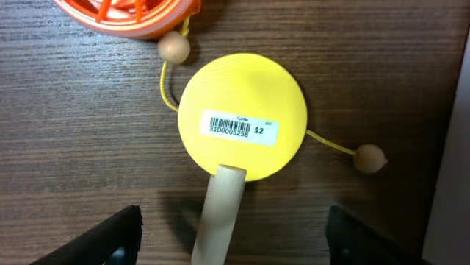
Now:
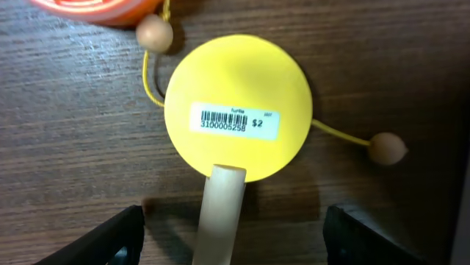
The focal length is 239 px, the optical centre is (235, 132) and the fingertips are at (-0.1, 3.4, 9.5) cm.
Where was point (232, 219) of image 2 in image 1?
[232, 213]
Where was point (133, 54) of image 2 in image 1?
[152, 62]
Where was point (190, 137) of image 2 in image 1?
[200, 139]
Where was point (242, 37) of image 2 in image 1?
[250, 55]
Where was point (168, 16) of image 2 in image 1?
[186, 33]
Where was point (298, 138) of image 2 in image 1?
[294, 145]
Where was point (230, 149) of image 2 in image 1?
[233, 152]
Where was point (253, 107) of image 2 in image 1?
[256, 116]
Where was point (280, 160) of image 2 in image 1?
[277, 164]
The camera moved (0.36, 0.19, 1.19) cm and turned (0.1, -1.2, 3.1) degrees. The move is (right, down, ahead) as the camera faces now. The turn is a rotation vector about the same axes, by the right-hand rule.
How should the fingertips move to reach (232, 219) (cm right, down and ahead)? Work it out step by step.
Same point in image 1: (232, 213)
Lens distortion: small
Corrected for the turn = (232, 213) rotated by (-0.1, 1.2, -3.1) degrees = (241, 213)
Shift in x = 241 − 232 = 9 px, too small to triangulate
Estimated depth ≈ 8.8 cm
Right of the camera = (x − centre x) × depth / focal length = (232 − 235) × 8.8 / 239 = -0.1 cm
Down from the camera = (y − centre y) × depth / focal length = (219 − 132) × 8.8 / 239 = 3.2 cm
From the fingertips = (right, down, depth) − fingertips = (-0.1, 3.2, 8.8) − (-0.1, 3.4, 9.5) = (0.0, -0.2, -0.7) cm
Between the fingers? yes
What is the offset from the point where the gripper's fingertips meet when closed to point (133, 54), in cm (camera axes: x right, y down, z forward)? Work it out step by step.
Same point in image 1: (152, 62)
Lens distortion: small
Corrected for the turn = (152, 62) rotated by (-0.1, 1.2, -3.1) degrees = (154, 67)
Shift in x = 154 − 133 = 21 px
Pixels from centre = 154 − 235 = -81 px
Depth = (focal length × move right − pixels from centre × move ahead) / shift = (239 × 0.36 − (-81) × 1.19) / 21 = (86.04 − (-96.39)) / 21 = 182.43 / 21 = 8.7 cm
Right of the camera = (x − centre x) × depth / focal length = (133 − 235) × 8.7 / 239 = -3.7 cm
Down from the camera = (y − centre y) × depth / focal length = (54 − 132) × 8.7 / 239 = -2.8 cm
From the fingertips = (right, down, depth) − fingertips = (-3.7, -2.8, 8.7) − (-0.1, 3.4, 9.5) = (-3.6, -6.2, -0.8) cm
Between the fingers? no
